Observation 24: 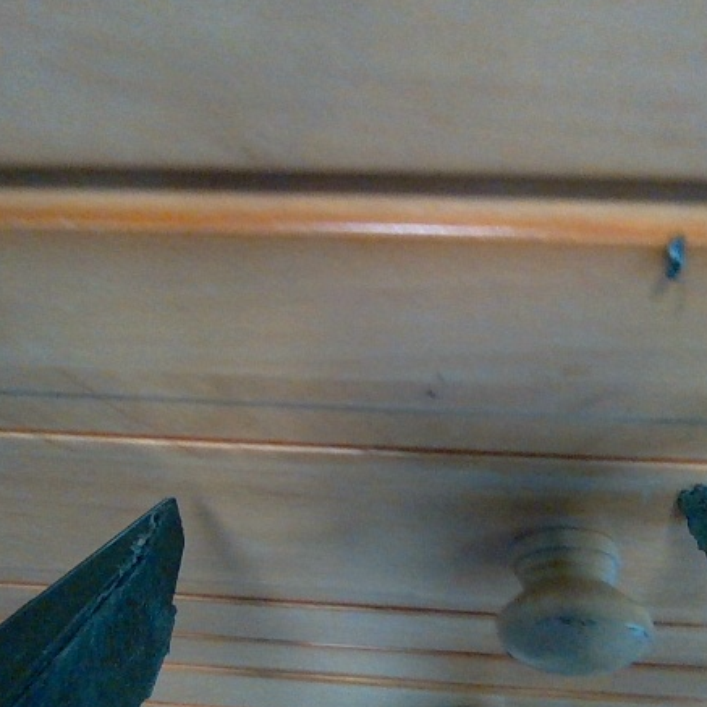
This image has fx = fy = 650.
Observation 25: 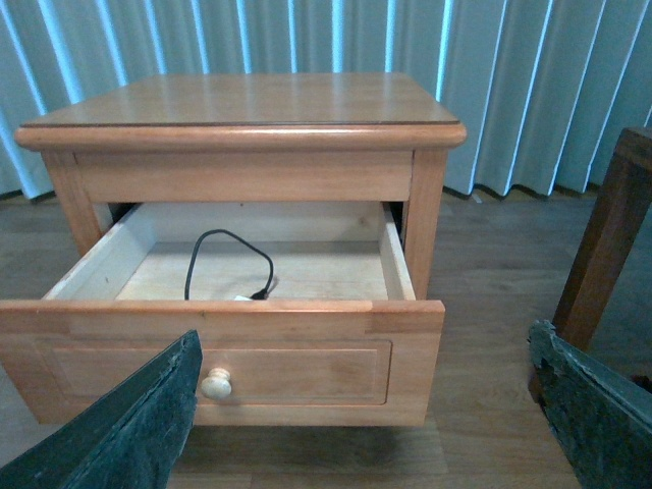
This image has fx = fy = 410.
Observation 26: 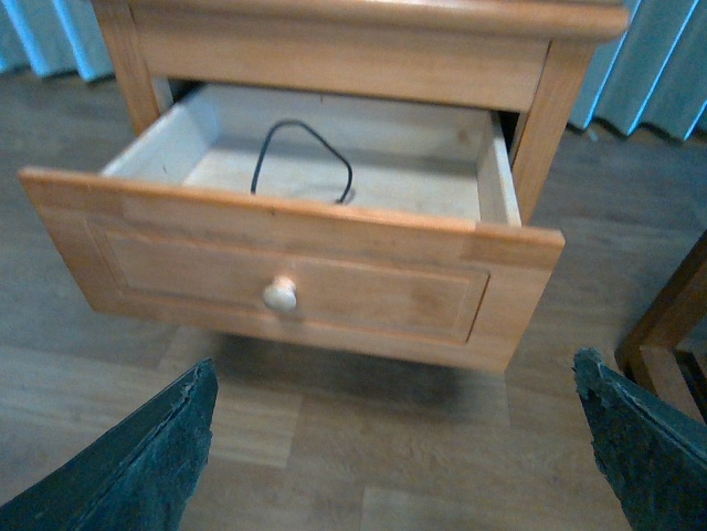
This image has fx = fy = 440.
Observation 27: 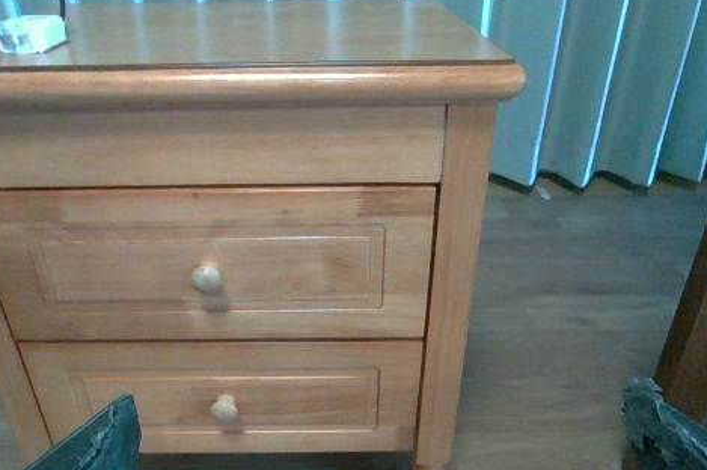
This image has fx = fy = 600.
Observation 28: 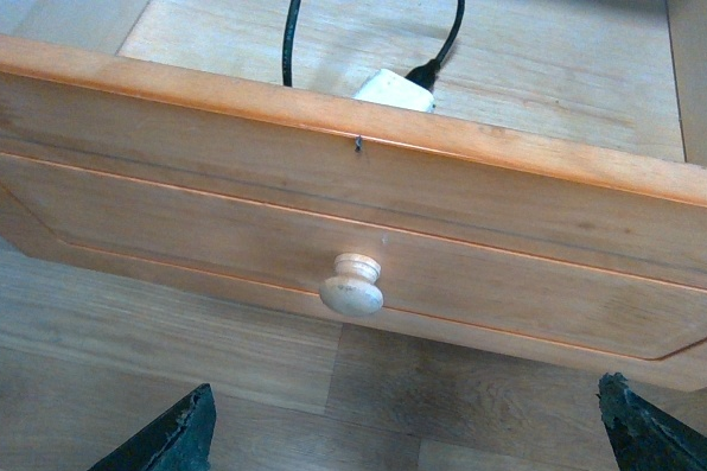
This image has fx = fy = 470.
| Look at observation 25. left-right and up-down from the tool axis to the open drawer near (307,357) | Left 2.5 centimetres; down 17.3 centimetres. |
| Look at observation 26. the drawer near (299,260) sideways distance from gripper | Left 4.7 centimetres. |
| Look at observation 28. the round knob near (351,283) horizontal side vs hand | Left. |
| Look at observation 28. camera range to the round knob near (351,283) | 17.3 centimetres. |
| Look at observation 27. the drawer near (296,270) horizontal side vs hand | Left. |
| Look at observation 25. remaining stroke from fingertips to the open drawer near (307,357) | 16.8 centimetres. |
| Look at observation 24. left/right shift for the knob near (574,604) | Right 2.2 centimetres. |
